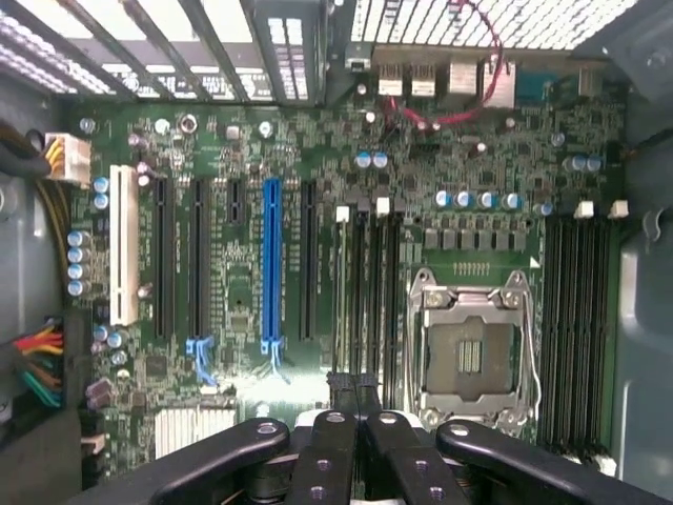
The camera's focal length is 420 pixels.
Question: Give me the range from the camera to the spot at pixel (372,394). [millimetres]
Answer: 135

Question: Give me the range from the camera to the spot at pixel (442,49). [millimetres]
Answer: 203

Question: Give me the range from the camera to the spot at pixel (408,44). [millimetres]
Answer: 201

Question: Give me the range from the camera to the spot at pixel (284,254). [millimetres]
Answer: 239

Question: Give me the range from the camera to the spot at pixel (244,36). [millimetres]
Answer: 157

